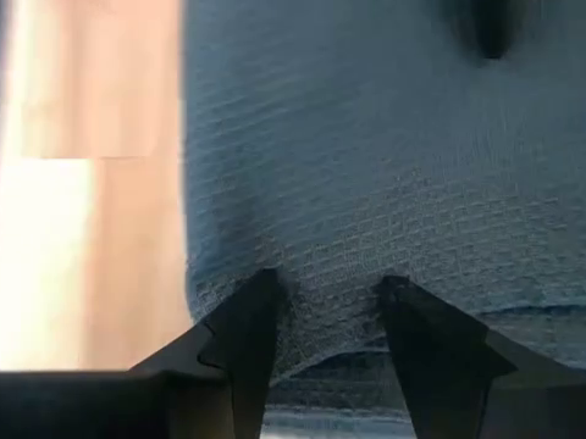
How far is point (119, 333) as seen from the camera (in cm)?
12.3

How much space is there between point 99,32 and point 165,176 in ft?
0.195

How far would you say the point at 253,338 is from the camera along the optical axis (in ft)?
0.230

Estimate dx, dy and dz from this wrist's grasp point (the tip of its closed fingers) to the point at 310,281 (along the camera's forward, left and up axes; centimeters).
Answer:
(-0.5, 0.6, 0.3)

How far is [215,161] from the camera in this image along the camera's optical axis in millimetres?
112

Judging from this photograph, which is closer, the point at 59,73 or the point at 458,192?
the point at 458,192

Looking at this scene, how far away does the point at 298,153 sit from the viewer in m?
0.114

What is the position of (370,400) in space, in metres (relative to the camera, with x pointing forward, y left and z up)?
(0.101, -0.020, -0.047)

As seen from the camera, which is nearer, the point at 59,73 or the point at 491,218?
the point at 491,218

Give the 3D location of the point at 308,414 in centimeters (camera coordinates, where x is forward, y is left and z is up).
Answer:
(10.1, -0.4, -5.0)

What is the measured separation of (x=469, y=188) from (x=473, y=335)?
0.172 ft

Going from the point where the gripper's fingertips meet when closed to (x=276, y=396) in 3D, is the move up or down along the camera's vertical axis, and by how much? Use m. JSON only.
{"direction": "down", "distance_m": 0.027}

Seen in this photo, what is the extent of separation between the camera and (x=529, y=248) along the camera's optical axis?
10.5cm

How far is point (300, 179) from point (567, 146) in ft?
0.251

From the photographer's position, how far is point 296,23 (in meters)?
0.119

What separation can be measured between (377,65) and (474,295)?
0.072 metres

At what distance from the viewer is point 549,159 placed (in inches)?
4.36

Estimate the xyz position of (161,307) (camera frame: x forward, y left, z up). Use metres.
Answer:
(0.123, 0.041, -0.028)

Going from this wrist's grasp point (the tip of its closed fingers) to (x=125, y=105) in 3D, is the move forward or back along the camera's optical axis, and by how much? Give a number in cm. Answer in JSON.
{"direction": "forward", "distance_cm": 2.6}

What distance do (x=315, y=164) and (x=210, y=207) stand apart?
0.032 meters

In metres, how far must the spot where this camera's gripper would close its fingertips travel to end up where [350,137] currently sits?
0.044

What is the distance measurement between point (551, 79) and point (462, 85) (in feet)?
0.085

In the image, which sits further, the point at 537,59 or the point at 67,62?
the point at 67,62

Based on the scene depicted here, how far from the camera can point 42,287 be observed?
12.6 cm

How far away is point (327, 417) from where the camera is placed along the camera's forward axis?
0.331 ft
